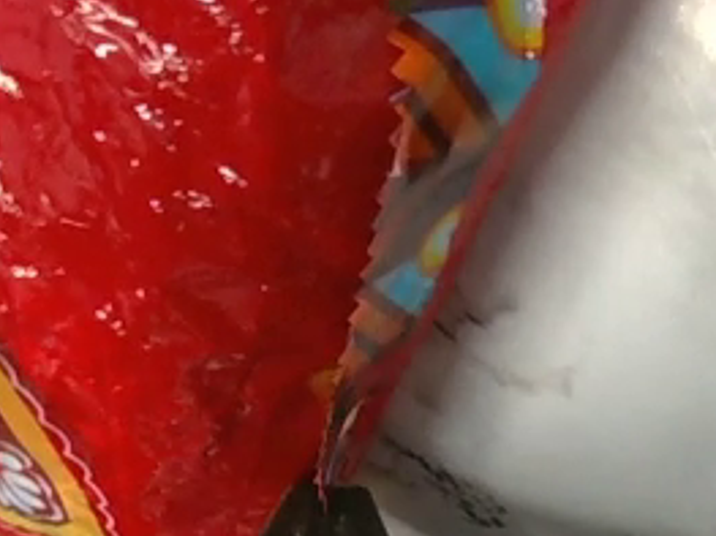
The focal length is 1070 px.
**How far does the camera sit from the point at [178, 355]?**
4.7 inches

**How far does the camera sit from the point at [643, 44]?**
4.2 inches

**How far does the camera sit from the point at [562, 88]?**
4.4 inches

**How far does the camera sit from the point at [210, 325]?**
4.5 inches

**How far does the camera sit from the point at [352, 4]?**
3.6 inches

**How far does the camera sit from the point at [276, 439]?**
5.0 inches

